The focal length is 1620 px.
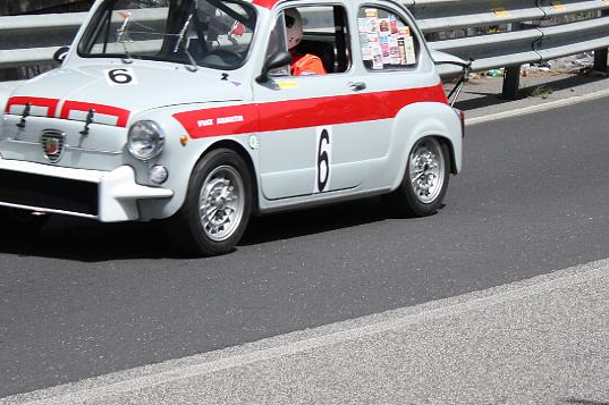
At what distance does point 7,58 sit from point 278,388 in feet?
17.7

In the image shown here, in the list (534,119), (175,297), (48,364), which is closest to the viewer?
(48,364)

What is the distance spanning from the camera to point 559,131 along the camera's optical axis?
1408cm

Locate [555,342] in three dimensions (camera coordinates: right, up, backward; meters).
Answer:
(1.11, -0.62, -7.22)

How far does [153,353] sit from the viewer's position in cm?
682

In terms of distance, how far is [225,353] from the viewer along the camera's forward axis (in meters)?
6.86

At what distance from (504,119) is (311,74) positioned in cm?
542

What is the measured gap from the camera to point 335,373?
6582 mm

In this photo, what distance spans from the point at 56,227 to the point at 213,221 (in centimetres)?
126

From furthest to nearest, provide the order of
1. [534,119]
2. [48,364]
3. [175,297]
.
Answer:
[534,119], [175,297], [48,364]

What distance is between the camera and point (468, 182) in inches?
455

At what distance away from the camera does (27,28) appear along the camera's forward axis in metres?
11.2

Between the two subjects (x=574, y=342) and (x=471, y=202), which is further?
(x=471, y=202)

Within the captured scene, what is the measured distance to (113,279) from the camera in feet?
26.7

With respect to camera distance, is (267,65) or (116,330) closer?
(116,330)

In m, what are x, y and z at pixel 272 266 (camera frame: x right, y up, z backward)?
(-0.17, -0.34, -8.66)

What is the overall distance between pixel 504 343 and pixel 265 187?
2277 mm

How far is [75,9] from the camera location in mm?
13793

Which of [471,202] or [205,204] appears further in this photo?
[471,202]

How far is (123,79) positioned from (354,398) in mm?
3226

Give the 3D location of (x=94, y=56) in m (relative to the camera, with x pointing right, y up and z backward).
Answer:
(-1.24, 0.86, -9.53)

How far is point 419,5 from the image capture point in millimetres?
14566

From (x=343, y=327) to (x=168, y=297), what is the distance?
95 cm
